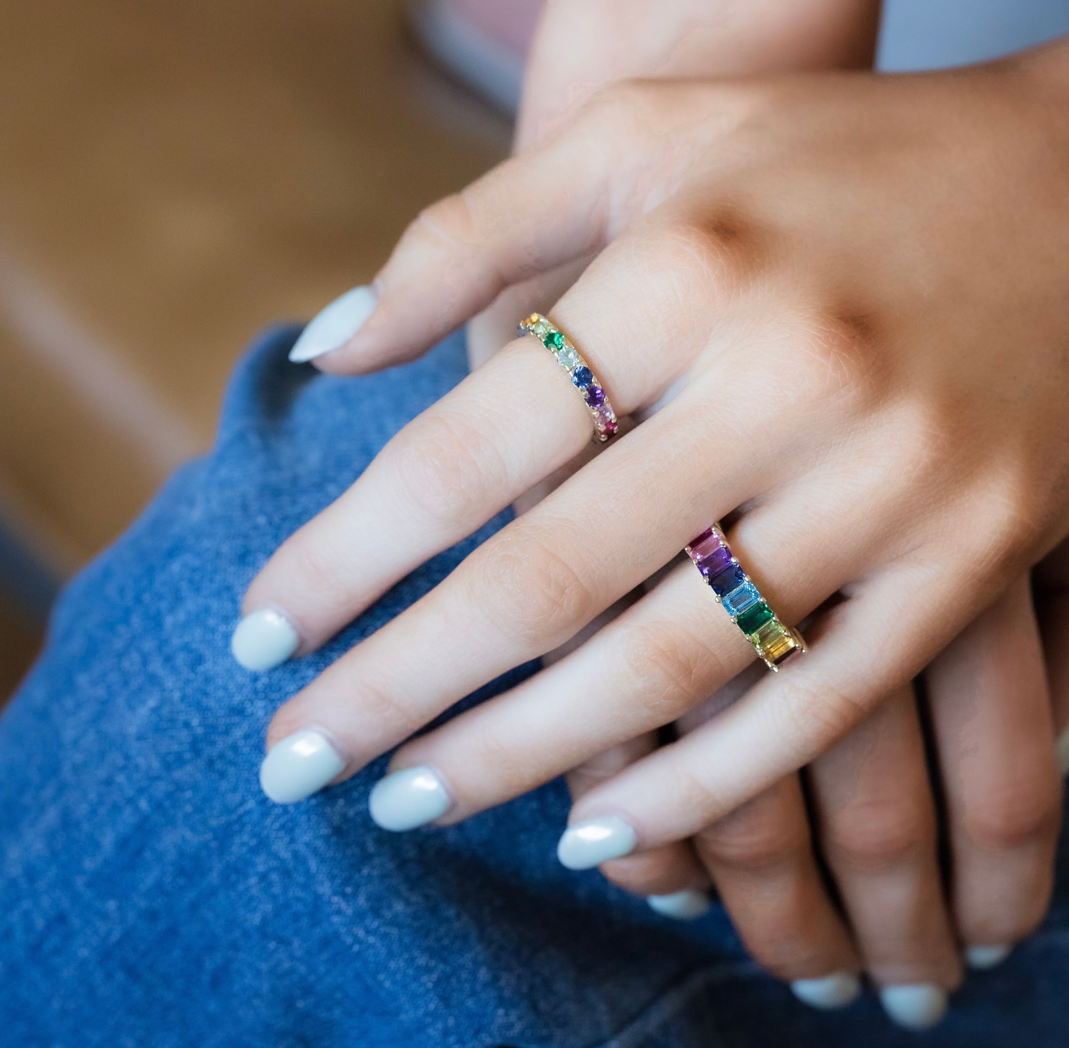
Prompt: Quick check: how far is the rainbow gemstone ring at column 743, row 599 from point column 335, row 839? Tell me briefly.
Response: 6.4 centimetres or so.

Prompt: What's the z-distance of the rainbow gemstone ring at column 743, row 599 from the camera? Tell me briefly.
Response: 19.9 centimetres from the camera.

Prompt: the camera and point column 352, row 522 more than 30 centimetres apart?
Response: no

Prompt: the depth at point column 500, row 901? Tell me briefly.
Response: Maybe 21.6 centimetres.

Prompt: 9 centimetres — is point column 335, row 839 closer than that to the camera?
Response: no

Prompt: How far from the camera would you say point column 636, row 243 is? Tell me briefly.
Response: It's 20.1 centimetres away.

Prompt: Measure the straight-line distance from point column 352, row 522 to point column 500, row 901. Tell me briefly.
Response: My estimate is 6.0 centimetres.

